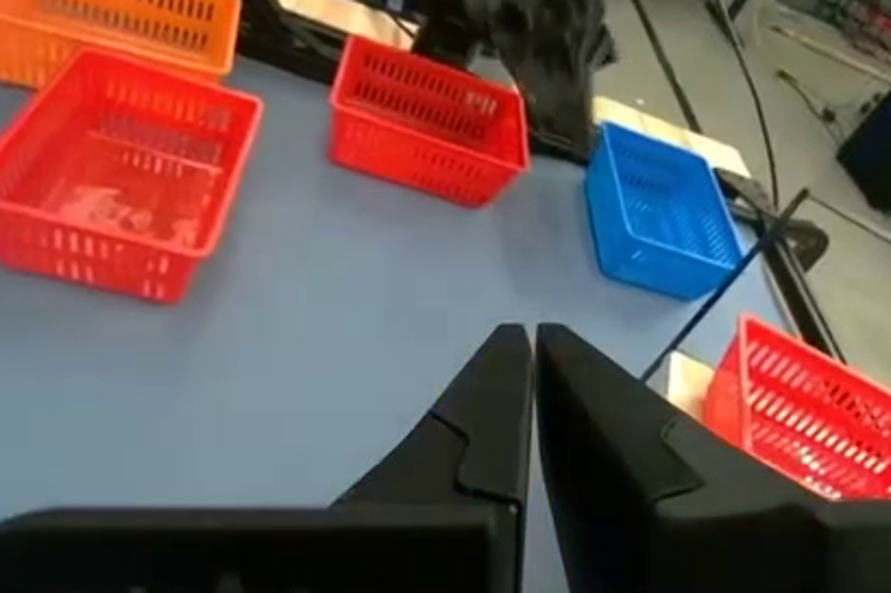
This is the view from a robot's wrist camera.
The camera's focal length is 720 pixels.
In the photo, the red basket near (103, 182) appears, relative to the blue basket near (661, 216), more to the left.
the red basket near (103, 182) is the destination; in depth from the camera, the blue basket near (661, 216) goes closer
